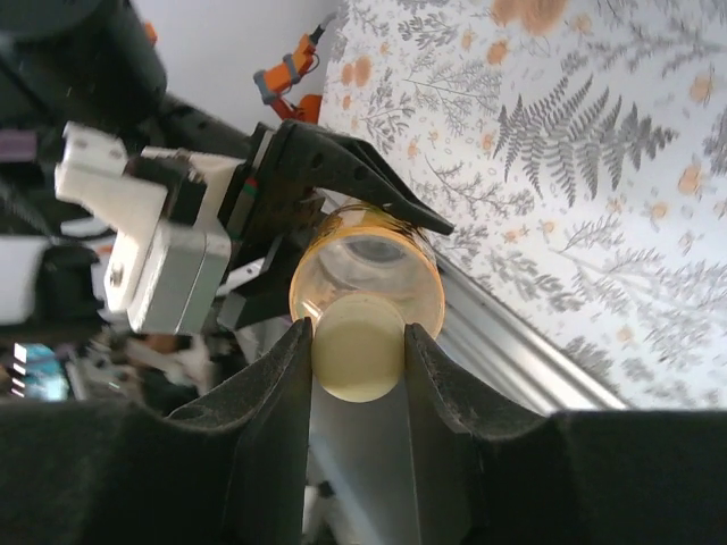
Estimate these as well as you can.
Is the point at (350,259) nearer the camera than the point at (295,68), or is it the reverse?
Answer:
The point at (350,259)
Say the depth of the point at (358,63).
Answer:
0.613 m
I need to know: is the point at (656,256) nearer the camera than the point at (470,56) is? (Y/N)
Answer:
Y
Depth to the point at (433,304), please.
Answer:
0.181 m
